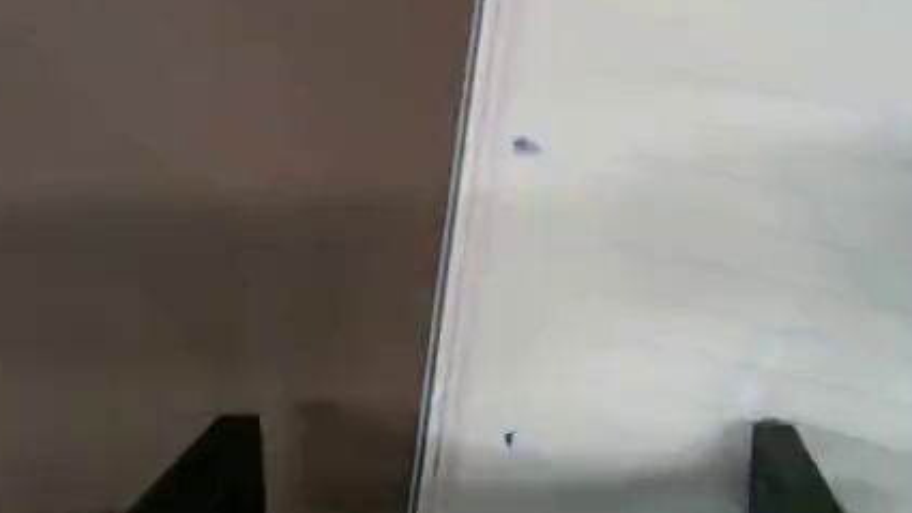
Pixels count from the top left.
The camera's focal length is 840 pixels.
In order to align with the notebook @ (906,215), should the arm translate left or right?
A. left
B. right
B.
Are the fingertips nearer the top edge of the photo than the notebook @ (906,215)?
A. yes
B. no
B.
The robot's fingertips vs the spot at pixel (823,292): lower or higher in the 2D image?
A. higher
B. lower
B.
